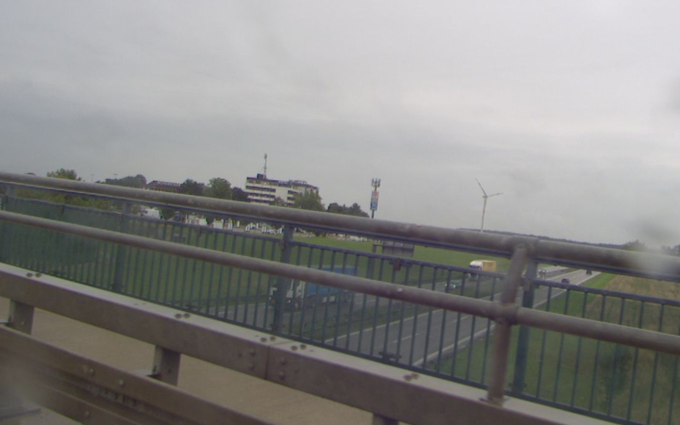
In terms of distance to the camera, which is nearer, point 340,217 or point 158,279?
point 340,217

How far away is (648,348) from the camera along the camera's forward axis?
4203 millimetres

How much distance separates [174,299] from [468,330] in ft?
11.5

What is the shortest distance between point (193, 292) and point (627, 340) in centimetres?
442

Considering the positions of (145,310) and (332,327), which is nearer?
(332,327)

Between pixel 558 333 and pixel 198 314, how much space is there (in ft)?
12.5

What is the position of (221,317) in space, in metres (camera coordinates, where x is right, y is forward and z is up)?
(-1.19, 6.73, -1.04)

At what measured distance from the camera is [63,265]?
8.40 metres

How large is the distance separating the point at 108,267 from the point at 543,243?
657 centimetres

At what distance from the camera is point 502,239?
2.42 metres

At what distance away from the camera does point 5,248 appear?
9.23m

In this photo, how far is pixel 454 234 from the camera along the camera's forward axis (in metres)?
2.52

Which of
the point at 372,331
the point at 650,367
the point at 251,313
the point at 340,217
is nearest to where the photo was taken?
the point at 340,217

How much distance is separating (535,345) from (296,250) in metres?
2.44

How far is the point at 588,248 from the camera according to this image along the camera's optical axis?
2228 millimetres

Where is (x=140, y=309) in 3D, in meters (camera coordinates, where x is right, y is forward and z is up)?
(-2.25, 7.63, -1.07)

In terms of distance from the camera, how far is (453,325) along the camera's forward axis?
5131mm

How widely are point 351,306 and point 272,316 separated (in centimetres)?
90

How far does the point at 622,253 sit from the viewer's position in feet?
6.92

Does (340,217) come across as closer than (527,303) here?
No

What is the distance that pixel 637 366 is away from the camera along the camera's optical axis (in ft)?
13.9

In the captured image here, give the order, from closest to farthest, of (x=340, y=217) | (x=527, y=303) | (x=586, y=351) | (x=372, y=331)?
(x=527, y=303), (x=340, y=217), (x=586, y=351), (x=372, y=331)

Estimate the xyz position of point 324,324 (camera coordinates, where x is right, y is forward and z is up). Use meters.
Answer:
(-0.13, 5.92, -0.99)
